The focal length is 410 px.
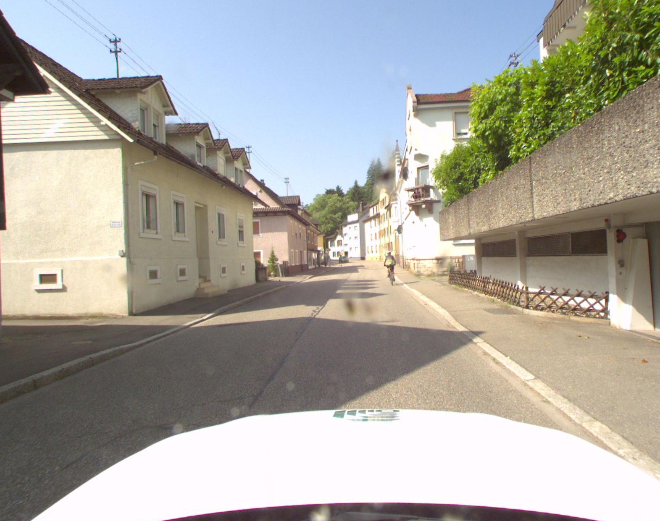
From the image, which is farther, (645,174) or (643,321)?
(643,321)

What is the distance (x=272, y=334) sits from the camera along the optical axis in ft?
28.1

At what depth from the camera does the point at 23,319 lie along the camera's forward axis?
1264 centimetres

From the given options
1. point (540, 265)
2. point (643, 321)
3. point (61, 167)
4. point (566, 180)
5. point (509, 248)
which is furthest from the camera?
point (509, 248)

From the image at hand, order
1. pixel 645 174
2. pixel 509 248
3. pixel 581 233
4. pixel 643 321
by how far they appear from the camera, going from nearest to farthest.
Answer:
pixel 645 174 → pixel 643 321 → pixel 581 233 → pixel 509 248

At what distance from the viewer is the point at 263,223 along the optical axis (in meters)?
36.4

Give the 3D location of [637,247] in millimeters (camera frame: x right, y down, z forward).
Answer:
(6035, -249, 7494)

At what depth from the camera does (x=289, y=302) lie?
598 inches

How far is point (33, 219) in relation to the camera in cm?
1295

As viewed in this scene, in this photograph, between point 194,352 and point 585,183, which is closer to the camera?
point 585,183

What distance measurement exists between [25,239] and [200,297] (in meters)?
5.99

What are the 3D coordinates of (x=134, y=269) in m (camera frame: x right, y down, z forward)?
(-5.85, 0.26, 12.84)

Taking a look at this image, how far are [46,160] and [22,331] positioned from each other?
519 centimetres

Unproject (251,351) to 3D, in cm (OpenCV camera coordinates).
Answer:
(-129, 152, 705)

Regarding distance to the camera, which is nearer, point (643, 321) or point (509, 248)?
point (643, 321)

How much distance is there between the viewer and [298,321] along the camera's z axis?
10107 mm

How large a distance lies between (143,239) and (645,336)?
44.4 feet

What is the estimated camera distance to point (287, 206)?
43.5 metres

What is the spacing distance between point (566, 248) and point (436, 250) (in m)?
15.4

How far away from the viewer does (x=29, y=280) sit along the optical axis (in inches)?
510

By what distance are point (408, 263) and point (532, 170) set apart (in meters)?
28.6

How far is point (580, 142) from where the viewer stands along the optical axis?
5.97 metres

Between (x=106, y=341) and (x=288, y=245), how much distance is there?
27.4 m
